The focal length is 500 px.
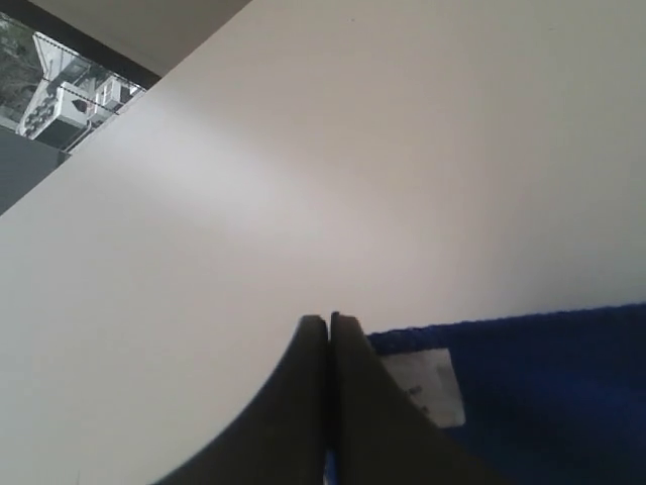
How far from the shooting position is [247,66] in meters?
0.331

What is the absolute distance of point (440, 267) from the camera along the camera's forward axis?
0.201 metres

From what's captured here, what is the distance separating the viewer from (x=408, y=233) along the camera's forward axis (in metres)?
0.216

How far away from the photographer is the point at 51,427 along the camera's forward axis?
0.349 meters

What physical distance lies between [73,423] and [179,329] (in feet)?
0.377

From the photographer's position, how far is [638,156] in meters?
0.168

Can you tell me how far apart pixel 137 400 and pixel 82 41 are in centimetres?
77.9

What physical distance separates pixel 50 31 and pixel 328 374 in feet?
3.106

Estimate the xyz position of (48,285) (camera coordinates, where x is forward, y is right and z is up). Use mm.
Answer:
(419, -228, -55)

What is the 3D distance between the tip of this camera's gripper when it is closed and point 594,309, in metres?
0.095

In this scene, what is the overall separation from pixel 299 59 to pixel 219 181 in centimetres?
9.0

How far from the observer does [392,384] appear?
8.5 centimetres

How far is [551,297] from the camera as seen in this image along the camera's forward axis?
0.564ft

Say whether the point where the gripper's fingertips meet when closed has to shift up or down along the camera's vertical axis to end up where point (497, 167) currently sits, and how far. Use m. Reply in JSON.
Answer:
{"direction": "up", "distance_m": 0.053}

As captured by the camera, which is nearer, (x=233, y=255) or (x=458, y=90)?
(x=458, y=90)

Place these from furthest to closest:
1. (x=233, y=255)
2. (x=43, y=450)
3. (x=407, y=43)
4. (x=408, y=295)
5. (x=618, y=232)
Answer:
1. (x=43, y=450)
2. (x=233, y=255)
3. (x=407, y=43)
4. (x=408, y=295)
5. (x=618, y=232)

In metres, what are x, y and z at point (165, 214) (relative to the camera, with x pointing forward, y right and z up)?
(0.342, -0.107, 0.004)

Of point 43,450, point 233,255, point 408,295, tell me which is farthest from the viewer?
point 43,450

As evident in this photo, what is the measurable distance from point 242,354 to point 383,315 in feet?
0.282

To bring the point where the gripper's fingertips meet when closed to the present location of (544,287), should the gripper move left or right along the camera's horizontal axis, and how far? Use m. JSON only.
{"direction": "right", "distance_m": 0.076}

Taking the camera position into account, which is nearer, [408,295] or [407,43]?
[408,295]

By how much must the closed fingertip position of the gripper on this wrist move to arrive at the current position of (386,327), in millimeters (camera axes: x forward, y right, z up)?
(89, 26, -13)

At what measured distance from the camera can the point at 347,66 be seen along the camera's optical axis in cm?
27.1

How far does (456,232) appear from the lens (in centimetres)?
20.2

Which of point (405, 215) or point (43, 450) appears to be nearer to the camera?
point (405, 215)

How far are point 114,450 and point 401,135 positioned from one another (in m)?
0.248

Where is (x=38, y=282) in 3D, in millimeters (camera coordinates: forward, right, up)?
(432, -243, -54)
